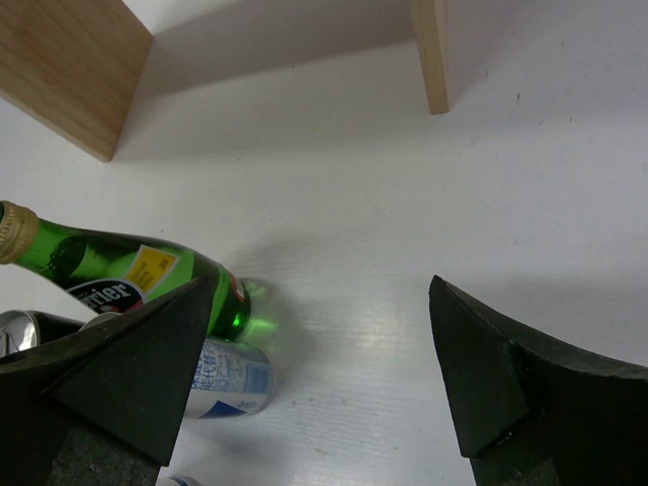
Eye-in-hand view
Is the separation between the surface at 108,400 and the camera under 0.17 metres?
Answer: Yes.
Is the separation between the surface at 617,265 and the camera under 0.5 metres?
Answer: Yes.
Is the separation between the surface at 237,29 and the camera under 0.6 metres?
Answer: Yes.
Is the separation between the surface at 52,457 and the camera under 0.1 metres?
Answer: Yes.
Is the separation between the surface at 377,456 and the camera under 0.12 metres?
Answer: No.
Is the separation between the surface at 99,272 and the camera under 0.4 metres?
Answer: Yes.
